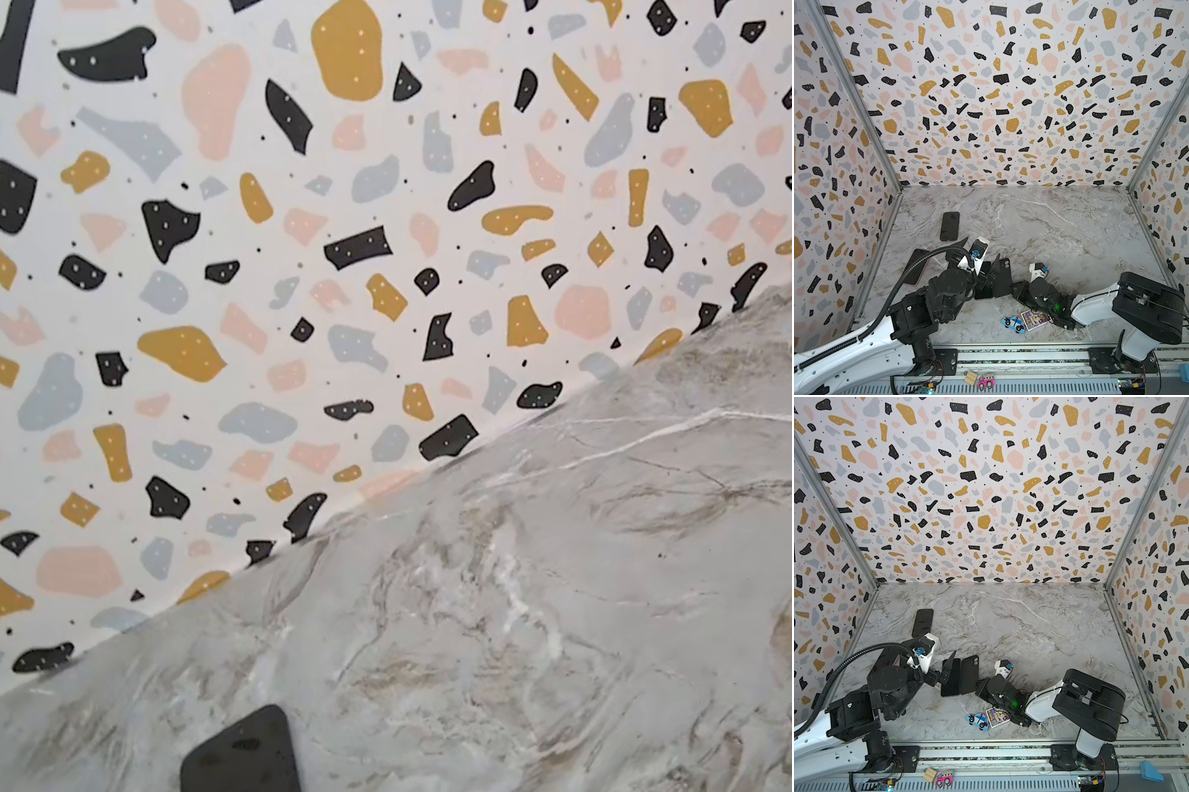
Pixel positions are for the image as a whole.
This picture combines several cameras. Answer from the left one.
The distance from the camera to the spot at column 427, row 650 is 52.5 cm.
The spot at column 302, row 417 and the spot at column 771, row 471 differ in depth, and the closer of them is the spot at column 771, row 471.
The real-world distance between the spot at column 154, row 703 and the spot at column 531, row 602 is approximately 30.3 cm.
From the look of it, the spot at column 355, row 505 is 72.9 cm from the camera.
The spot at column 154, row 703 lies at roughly 60.5 cm from the camera.
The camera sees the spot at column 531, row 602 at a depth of 51.7 cm.
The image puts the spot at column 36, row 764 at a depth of 60.8 cm.
